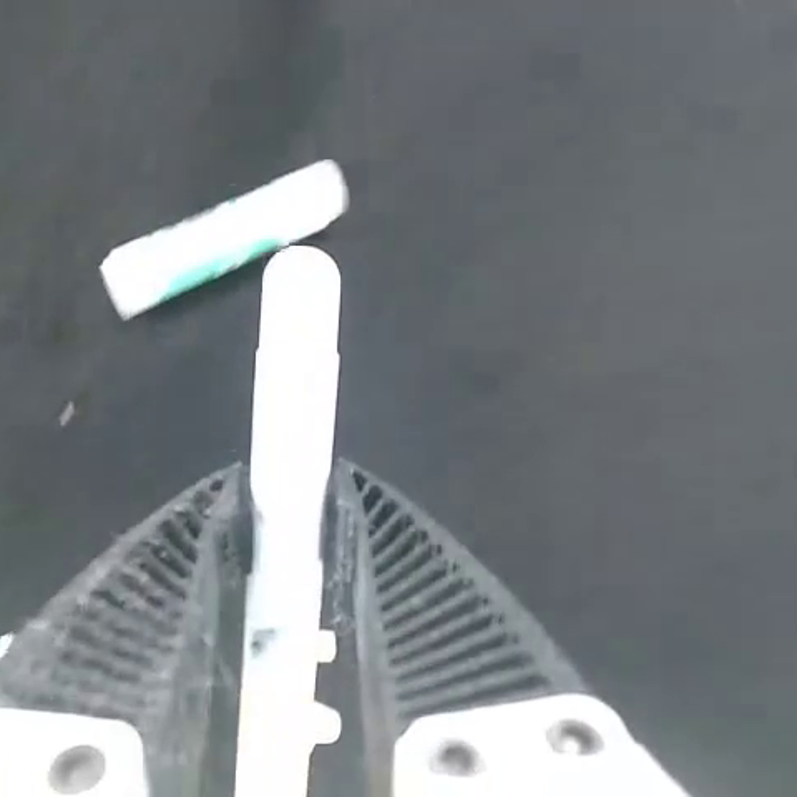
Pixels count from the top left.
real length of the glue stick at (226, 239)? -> 97 millimetres.
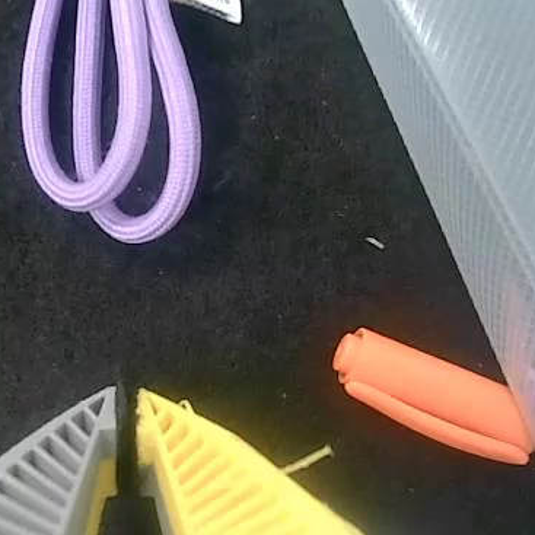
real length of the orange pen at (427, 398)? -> 40 millimetres.
